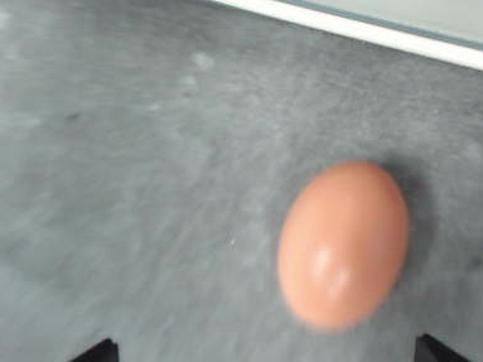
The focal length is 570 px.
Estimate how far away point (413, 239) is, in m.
0.214
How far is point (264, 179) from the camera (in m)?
0.237
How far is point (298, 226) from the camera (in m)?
0.196
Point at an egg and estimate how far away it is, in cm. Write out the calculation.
Location: (347, 226)
Endpoints: (343, 163), (343, 329)
Span in pixels = 329 - 163 = 166 px
Actual span: about 5.7 cm
Distance from the camera = focal length * actual span / span in pixels = 570 * 5.7 / 166 = 19.6 cm
